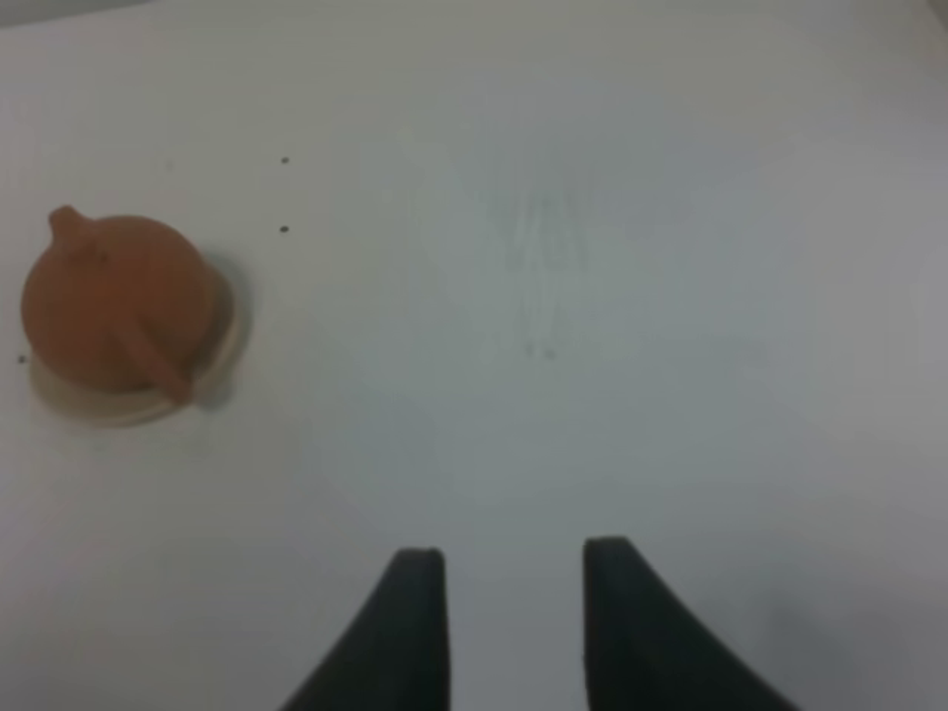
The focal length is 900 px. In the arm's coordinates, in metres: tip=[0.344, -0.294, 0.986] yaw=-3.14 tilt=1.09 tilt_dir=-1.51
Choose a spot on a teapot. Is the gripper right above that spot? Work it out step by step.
Teapot: pixel (111, 304)
Going straight down, the gripper lands: below the image
Offset right in the image ≈ -0.190 m
Offset up in the image ≈ 0.249 m
Image right, in the arm's axes = (cos(yaw), sin(yaw)) = (cos(-3.14), sin(-3.14)) = (-1.000, -0.002)
Image up, in the arm's axes = (-sin(yaw), cos(yaw)) = (0.002, -1.000)
Move = offset right × image right + offset up × image up = -0.190 × (-1.000, -0.002) + 0.249 × (0.002, -1.000) = (0.190, -0.249) m
Goal = tip + move = (0.344, -0.294) + (0.190, -0.249) = (0.534, -0.543) m
Length of the move = √(0.190² + (-0.249)²) = 0.313 m
Lined up (within 0.02 m)? 0.313 ≥ 0.02, so no
